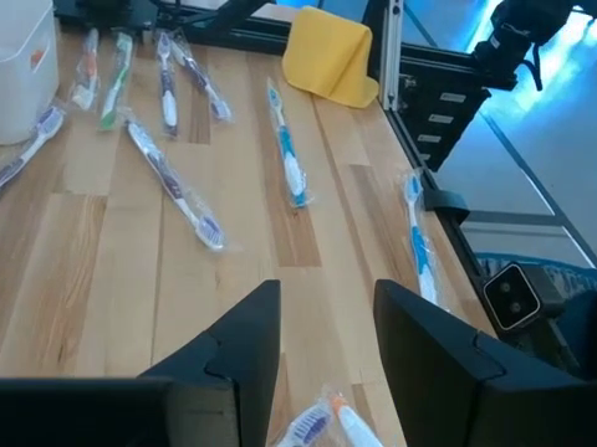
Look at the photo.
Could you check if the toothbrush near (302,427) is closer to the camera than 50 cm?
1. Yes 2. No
1. Yes

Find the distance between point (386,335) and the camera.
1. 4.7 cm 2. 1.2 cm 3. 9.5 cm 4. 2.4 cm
3. 9.5 cm

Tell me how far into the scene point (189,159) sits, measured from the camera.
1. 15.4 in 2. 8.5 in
1. 15.4 in

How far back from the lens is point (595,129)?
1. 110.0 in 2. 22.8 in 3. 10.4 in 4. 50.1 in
1. 110.0 in

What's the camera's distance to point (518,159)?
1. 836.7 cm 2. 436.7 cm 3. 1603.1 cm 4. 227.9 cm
4. 227.9 cm

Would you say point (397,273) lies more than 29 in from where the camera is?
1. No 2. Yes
1. No

